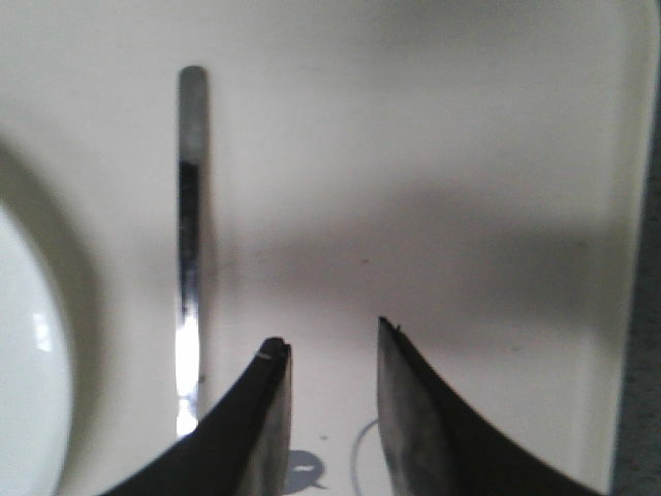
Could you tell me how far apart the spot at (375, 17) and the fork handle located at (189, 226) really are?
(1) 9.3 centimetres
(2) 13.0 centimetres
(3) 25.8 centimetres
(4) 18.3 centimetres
1

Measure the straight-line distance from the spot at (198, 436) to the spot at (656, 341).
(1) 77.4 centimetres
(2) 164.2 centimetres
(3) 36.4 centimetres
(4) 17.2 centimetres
4

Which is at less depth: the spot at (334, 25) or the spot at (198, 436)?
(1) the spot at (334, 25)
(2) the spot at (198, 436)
2

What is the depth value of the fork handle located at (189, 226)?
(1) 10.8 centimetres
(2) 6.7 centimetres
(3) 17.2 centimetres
3

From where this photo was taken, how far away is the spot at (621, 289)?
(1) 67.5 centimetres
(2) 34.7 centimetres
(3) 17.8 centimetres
3

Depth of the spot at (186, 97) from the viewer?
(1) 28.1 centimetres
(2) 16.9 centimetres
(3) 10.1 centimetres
2

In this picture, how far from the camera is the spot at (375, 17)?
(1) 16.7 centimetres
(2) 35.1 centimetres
1

